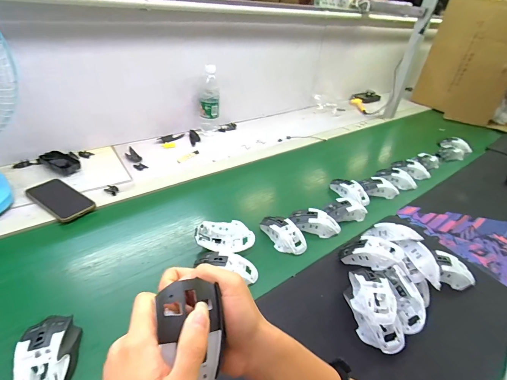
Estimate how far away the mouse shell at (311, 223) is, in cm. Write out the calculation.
Edge pixels: (292, 213), (340, 231)
Physical span across the view ≈ 11.7 cm
Apparent span = √((340 - 292)² + (231 - 213)²) = 51 px
Focal length ≈ 300 px
Distance = focal length · physical span / apparent span = 300 · 11.7 / 51 = 68.8 cm
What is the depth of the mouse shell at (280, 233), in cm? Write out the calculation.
Edge pixels: (269, 216), (298, 255)
Physical span across the view ≈ 10.3 cm
Apparent span = √((298 - 269)² + (255 - 216)²) = 49 px
Distance = focal length · physical span / apparent span = 300 · 10.3 / 49 = 63.1 cm
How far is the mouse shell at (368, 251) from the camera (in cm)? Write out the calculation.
Edge pixels: (340, 249), (403, 263)
Physical span across the view ≈ 12.2 cm
Apparent span = √((403 - 340)² + (263 - 249)²) = 65 px
Distance = focal length · physical span / apparent span = 300 · 12.2 / 65 = 56.3 cm
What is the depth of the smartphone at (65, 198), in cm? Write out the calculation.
Edge pixels: (25, 190), (96, 206)
Physical span across the view ≈ 16.3 cm
Apparent span = √((96 - 25)² + (206 - 190)²) = 73 px
Distance = focal length · physical span / apparent span = 300 · 16.3 / 73 = 67.0 cm
